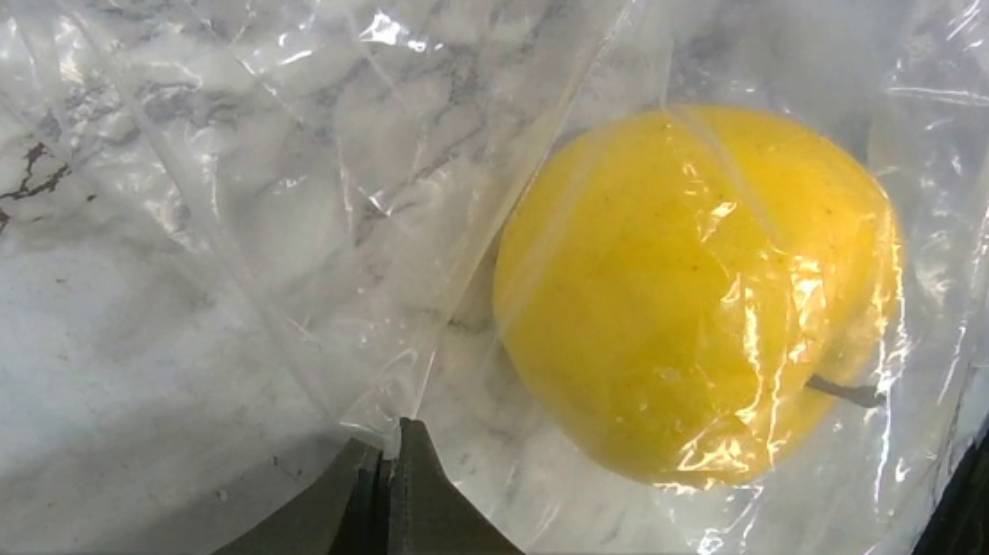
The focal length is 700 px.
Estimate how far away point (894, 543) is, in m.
0.341
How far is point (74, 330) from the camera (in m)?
0.118
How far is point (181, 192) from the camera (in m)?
0.129
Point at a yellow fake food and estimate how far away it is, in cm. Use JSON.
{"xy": [699, 256], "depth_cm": 12.1}
